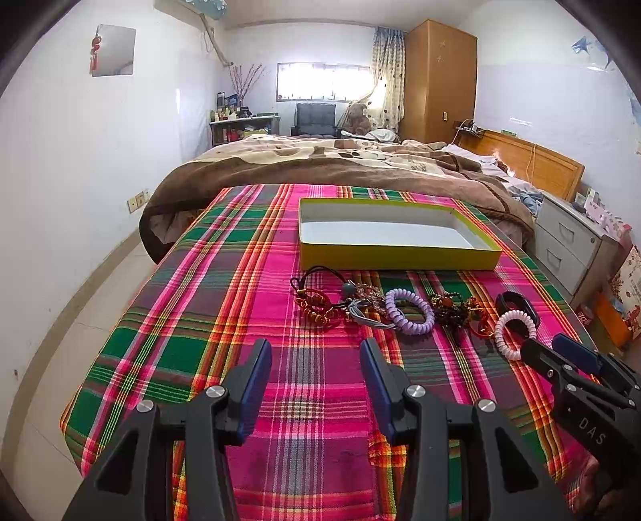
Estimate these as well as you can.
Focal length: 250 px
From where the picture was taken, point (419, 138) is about 202.0 cm away.
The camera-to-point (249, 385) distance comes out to 8.1 cm.
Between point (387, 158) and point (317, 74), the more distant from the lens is point (317, 74).
